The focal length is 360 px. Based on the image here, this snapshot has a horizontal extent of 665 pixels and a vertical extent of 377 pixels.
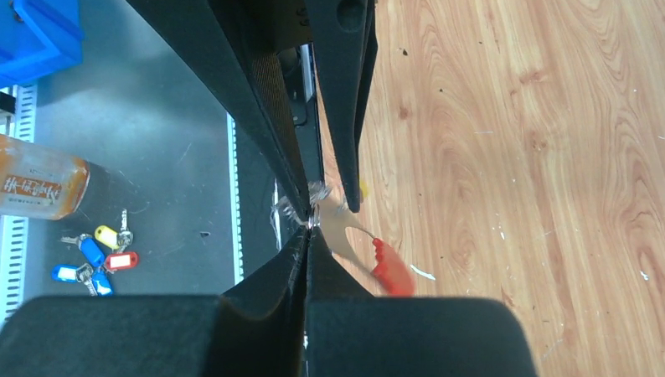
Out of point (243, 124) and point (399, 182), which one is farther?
point (399, 182)

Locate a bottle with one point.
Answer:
[26, 183]

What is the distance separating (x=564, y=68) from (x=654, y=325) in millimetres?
316

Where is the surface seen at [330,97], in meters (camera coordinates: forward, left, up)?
(0.114, 0.001, 0.029)

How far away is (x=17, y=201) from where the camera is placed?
1.433 feet

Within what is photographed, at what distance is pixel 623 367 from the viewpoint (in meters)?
0.401

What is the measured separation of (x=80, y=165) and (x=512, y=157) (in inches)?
23.76

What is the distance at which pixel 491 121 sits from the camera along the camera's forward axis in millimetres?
468

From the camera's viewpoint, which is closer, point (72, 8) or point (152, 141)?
point (152, 141)

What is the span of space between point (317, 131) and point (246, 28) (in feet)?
1.288

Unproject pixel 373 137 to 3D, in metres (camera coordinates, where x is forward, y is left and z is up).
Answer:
(0.487, -0.056, 0.068)

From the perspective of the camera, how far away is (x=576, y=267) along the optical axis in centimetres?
42.5

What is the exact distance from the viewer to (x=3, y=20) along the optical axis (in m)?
0.592

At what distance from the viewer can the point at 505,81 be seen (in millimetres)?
474

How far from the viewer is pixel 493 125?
46.7cm

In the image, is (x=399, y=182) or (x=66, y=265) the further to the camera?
(x=66, y=265)

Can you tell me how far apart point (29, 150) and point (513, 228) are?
60.8 centimetres

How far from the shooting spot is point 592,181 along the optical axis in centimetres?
43.8
